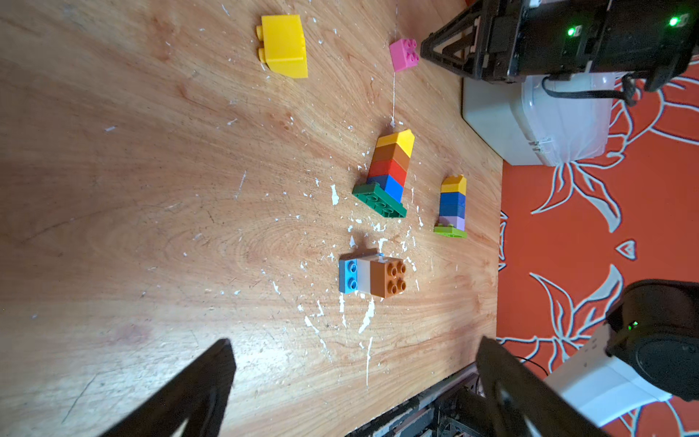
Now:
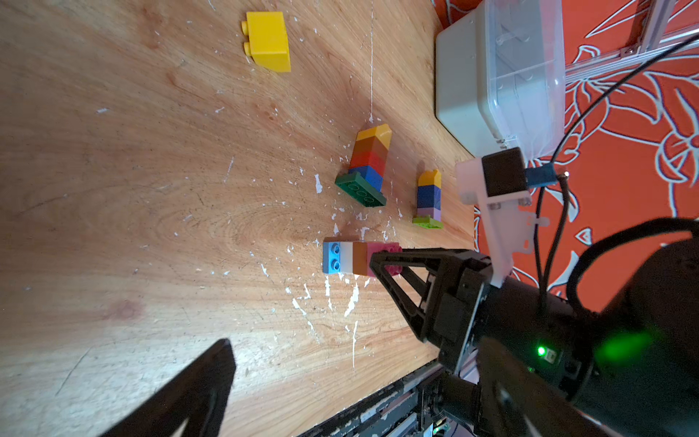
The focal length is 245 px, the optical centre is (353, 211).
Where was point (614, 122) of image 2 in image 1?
[668, 122]
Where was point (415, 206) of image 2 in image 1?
[437, 214]
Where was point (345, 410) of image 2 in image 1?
[358, 429]
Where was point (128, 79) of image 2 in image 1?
[137, 94]
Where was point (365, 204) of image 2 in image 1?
[384, 214]
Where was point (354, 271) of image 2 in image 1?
[371, 289]
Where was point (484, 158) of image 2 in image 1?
moved
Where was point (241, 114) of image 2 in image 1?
[255, 125]
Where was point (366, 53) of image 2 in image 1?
[389, 52]
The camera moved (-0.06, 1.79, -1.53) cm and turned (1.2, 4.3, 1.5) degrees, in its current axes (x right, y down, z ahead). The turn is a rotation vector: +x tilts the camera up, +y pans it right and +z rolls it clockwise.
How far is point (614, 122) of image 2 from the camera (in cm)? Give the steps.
Same point in image 1: (668, 122)
Lens distortion: small
Corrected for the turn = (668, 122) rotated by (-1.2, -4.3, -1.5) degrees = (619, 128)
Parallax in y = 128 - 122 = 6 px, too small to triangulate
Estimated depth ≈ 65.5 cm
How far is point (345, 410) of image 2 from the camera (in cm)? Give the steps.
Same point in image 1: (358, 429)
Lens distortion: small, but non-square pixels can throw off triangulation
Estimated depth ≈ 28.6 cm
